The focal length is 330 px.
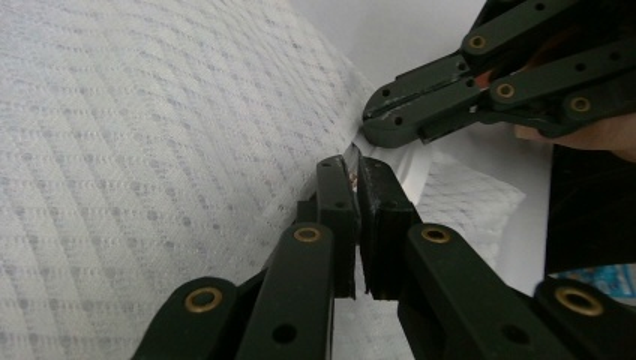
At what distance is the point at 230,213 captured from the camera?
0.10 metres

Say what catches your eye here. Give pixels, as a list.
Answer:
- mesh (152, 150)

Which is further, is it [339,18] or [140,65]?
[339,18]

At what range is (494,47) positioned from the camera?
11.8cm

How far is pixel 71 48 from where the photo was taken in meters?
0.09

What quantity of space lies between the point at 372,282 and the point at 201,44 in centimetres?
9.3

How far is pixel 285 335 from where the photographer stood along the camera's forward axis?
50mm

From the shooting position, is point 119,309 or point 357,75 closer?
point 119,309

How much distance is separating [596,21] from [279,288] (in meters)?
0.14

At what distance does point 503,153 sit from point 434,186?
0.247 feet

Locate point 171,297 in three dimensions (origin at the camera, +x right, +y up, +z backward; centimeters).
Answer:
(-2.6, -2.1, -5.7)

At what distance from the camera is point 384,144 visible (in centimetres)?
13.6

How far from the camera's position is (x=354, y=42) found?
151 millimetres

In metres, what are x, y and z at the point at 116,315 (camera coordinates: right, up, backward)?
(-0.048, -0.032, -0.076)

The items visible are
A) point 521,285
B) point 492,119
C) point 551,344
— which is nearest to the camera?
point 551,344

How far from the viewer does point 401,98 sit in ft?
0.42

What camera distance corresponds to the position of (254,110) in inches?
4.42

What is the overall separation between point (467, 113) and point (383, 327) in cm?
8.4
